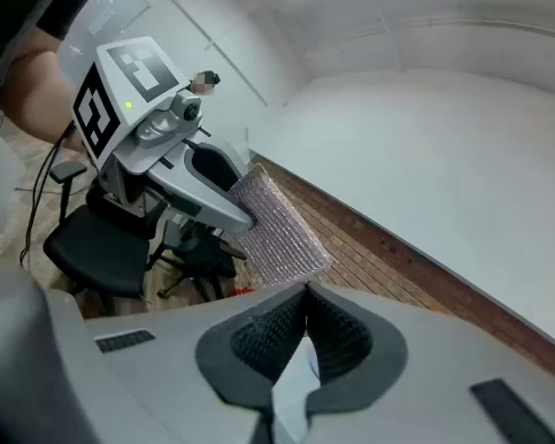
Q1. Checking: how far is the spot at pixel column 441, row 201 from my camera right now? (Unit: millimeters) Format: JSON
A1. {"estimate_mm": 617}

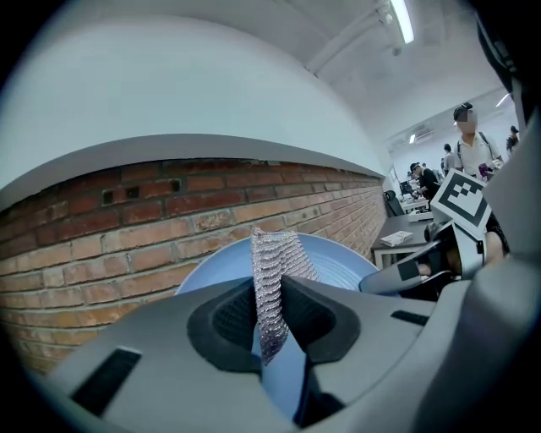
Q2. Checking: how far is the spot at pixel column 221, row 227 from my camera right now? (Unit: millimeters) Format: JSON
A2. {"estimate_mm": 340}

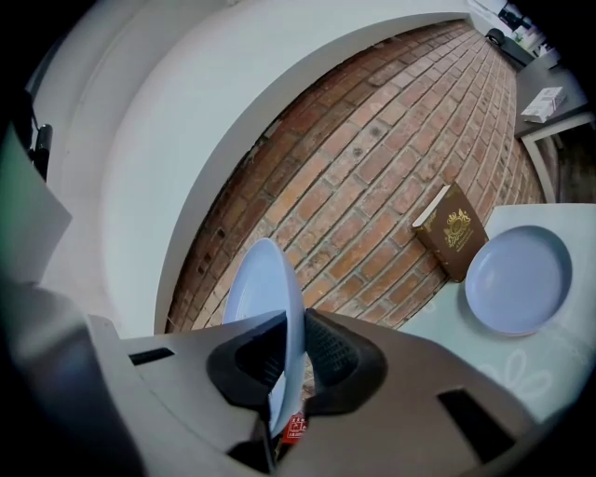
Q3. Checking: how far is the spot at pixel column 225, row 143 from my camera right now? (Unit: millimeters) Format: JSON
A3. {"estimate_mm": 259}

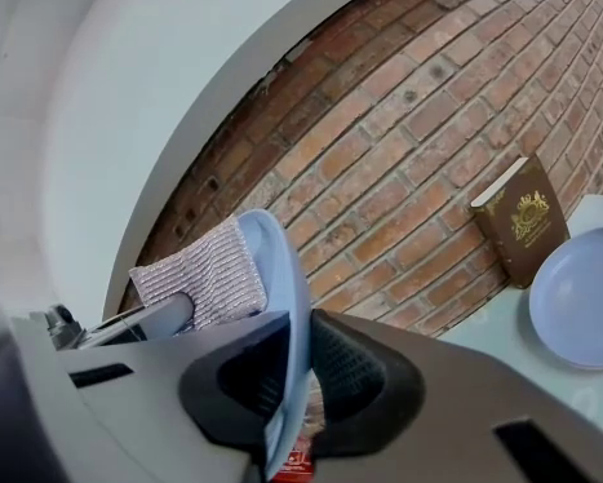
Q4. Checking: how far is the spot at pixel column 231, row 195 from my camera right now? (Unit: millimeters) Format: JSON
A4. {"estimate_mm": 429}

